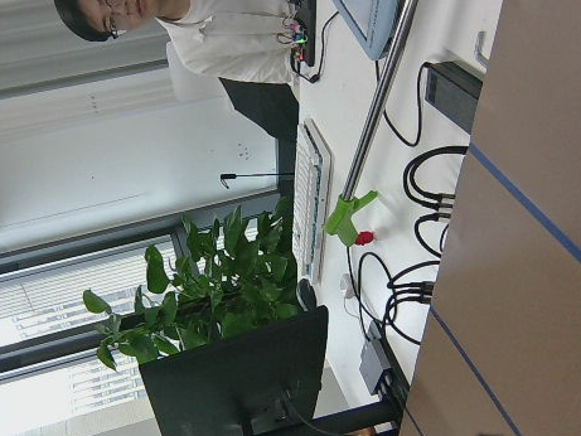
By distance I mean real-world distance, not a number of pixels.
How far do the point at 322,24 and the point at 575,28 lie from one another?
69.1cm

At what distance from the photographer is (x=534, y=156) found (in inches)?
19.36

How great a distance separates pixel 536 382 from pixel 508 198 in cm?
17.7

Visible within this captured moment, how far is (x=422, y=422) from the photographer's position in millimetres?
845

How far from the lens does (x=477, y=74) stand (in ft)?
2.19

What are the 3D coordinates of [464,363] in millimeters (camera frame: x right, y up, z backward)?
(200, -169, -688)

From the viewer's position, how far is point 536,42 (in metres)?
0.46

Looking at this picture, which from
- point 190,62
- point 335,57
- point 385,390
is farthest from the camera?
point 190,62

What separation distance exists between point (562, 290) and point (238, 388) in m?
0.65

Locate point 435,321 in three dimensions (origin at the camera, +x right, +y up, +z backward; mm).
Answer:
(178, -129, -734)

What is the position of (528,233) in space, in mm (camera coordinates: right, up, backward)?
(206, -14, -523)

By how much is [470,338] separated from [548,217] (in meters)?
0.22

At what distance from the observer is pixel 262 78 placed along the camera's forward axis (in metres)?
1.57

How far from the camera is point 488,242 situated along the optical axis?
58.3cm

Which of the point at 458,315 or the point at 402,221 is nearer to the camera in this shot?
the point at 458,315

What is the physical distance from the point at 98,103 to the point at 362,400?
8.869ft

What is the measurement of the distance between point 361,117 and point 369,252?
25.6 cm

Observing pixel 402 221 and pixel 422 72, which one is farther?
pixel 402 221

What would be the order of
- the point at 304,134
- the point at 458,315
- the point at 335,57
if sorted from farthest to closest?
the point at 304,134 > the point at 335,57 > the point at 458,315

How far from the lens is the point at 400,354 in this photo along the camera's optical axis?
1.05 m

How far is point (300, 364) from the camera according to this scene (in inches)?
40.63

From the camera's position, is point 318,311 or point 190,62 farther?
point 190,62

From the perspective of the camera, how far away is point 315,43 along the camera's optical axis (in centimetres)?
111.6
